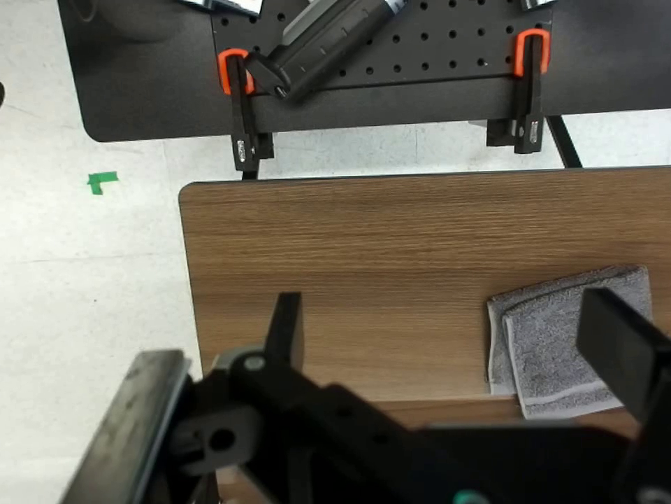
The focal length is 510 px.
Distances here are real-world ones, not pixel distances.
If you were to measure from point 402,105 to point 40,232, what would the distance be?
110.6cm

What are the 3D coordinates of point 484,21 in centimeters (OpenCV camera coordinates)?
(13.0, -20.1, 44.3)

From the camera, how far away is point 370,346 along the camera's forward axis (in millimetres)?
628

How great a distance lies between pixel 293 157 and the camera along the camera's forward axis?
120.5 centimetres

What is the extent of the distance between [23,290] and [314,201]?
3.551 feet

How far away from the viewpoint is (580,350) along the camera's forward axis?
158 millimetres

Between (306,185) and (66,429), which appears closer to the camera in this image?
(306,185)

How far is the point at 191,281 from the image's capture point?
0.59 meters

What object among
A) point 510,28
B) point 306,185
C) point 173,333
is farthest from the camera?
point 173,333

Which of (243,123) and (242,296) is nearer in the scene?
(243,123)

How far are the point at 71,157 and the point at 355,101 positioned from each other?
95.9cm

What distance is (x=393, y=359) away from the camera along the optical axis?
632mm

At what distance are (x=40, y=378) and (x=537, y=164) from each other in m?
1.36

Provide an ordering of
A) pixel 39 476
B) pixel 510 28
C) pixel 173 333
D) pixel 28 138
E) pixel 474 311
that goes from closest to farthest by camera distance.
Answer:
pixel 510 28, pixel 474 311, pixel 28 138, pixel 173 333, pixel 39 476

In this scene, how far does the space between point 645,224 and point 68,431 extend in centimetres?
149.6

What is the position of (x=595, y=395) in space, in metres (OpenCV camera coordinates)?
(0.309, 0.171, 0.596)

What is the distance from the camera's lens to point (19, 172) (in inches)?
48.02

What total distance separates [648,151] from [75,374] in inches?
59.58

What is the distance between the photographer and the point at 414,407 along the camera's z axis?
0.65 meters

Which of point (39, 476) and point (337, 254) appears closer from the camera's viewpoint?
point (337, 254)

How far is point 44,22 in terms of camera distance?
1.10 metres

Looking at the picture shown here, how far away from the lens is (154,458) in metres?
0.09

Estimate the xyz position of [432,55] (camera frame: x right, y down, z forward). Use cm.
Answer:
(8.6, -17.5, 45.3)
